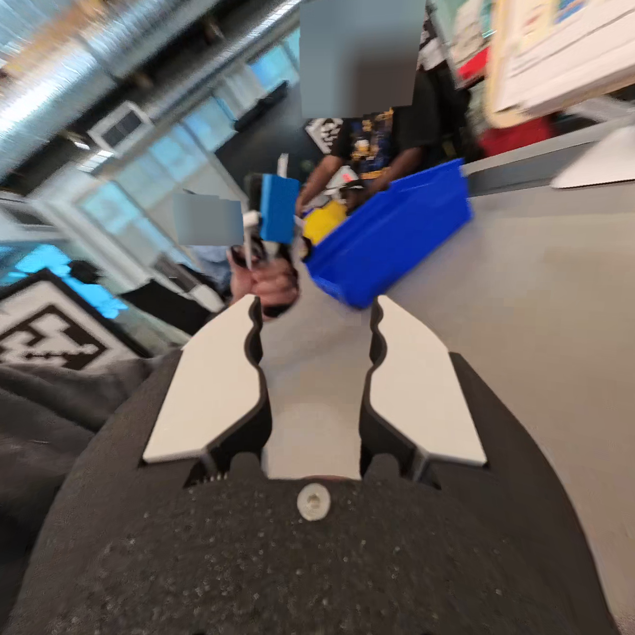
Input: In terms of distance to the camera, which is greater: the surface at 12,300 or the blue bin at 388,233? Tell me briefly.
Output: That would be the surface at 12,300.
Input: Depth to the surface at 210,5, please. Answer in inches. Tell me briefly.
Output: I'd say 107.0 inches.
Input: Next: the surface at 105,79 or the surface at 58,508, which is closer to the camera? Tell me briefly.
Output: The surface at 58,508 sits closer.
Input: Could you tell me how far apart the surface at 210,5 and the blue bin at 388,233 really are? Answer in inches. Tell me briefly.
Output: approx 157.2 inches
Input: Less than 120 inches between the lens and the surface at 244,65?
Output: No.
